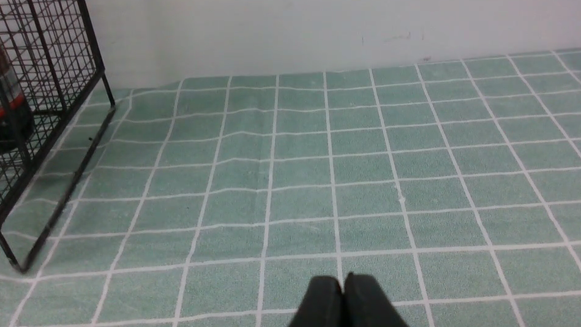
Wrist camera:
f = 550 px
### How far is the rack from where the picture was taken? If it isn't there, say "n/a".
Approximately 433 millimeters.

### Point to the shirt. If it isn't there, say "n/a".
n/a

